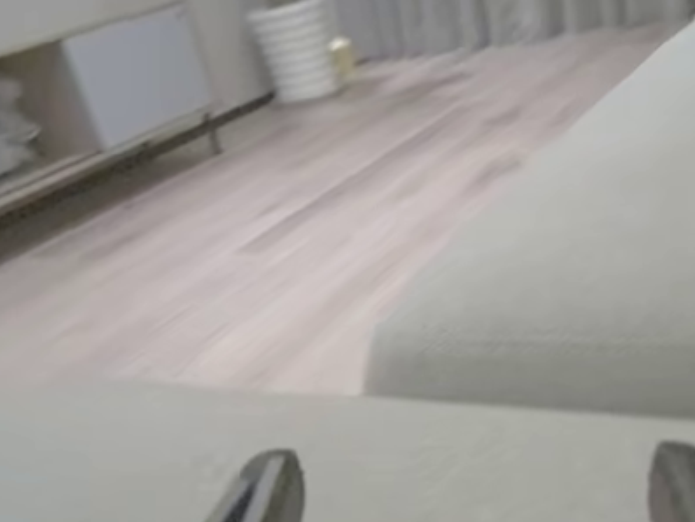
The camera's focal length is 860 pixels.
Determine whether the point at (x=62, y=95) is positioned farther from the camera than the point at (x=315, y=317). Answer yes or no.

yes

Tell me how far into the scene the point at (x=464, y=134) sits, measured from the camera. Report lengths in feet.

8.5 feet

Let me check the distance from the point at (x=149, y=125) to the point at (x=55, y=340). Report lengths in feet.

4.0 feet

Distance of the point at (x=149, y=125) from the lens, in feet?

9.4 feet

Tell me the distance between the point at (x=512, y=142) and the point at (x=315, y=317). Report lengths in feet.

3.4 feet

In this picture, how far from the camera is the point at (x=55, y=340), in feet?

5.9 feet

